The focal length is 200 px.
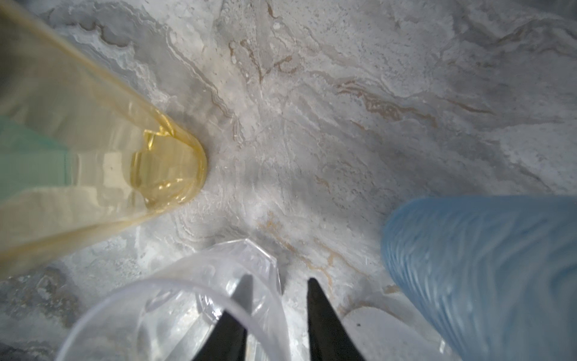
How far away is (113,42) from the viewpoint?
0.545 ft

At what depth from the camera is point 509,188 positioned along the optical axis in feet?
0.47

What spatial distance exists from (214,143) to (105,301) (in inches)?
5.51

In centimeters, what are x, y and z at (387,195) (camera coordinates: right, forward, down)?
(7.9, 14.8, 1.3)

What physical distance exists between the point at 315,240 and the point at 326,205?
0.03 meters

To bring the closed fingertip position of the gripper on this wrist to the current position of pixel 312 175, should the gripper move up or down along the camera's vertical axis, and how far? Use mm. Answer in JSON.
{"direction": "up", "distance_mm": 52}

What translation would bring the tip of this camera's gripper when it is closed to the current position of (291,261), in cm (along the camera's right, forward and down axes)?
(0.8, 5.5, 0.8)

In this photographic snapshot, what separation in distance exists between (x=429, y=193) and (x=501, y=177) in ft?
0.17

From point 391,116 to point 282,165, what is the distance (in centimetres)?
8.8

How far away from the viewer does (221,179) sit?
0.16 m

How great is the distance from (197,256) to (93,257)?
8.5 cm

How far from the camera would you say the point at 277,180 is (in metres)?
0.15

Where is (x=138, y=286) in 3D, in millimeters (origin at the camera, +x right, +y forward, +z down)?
(-107, 153, 77)

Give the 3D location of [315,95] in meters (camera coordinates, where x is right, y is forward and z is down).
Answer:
(0.027, 0.155, -0.058)

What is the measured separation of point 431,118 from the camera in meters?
0.15

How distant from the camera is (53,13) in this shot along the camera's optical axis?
6.72 inches

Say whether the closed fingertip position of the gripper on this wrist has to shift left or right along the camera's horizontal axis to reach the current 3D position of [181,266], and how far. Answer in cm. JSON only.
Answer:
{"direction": "left", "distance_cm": 7.5}

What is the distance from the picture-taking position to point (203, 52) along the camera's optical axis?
16.1cm

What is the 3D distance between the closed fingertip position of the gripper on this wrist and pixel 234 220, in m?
0.07

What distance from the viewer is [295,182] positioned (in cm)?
15.2

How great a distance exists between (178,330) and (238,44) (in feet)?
0.68

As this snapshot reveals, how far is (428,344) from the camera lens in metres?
0.14
